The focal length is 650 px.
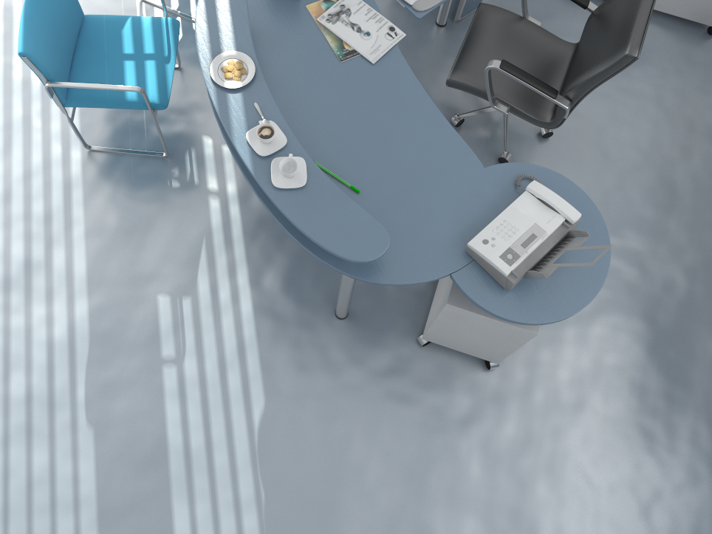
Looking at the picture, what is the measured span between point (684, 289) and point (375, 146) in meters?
1.76

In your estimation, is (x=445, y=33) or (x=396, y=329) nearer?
(x=396, y=329)

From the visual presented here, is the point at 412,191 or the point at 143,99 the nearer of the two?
the point at 412,191

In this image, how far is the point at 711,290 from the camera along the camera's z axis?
315 cm

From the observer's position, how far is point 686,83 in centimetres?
357

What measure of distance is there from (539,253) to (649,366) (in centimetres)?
116

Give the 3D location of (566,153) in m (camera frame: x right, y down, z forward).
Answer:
(1.08, -0.58, 3.36)

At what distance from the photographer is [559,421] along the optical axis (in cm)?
288

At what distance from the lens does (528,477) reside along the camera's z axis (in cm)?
279

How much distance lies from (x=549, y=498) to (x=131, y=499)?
1.73 meters

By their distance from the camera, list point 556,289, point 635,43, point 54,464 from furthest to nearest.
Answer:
point 54,464 → point 635,43 → point 556,289

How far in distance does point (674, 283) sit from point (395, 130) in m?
1.66

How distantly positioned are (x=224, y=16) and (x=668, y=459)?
8.49ft

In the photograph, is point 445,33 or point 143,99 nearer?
point 143,99

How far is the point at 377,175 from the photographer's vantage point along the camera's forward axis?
237cm

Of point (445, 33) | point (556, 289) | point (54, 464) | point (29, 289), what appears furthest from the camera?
point (445, 33)

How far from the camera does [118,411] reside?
2755 millimetres

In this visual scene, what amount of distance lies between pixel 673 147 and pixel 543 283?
1672 millimetres

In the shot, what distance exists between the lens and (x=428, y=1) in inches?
108

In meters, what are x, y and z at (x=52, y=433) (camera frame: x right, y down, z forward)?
(-1.25, 0.68, 2.71)

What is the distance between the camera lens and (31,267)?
2.94 m

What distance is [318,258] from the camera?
2.25 meters

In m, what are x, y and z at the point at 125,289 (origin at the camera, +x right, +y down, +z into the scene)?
(-1.03, 0.10, 2.94)
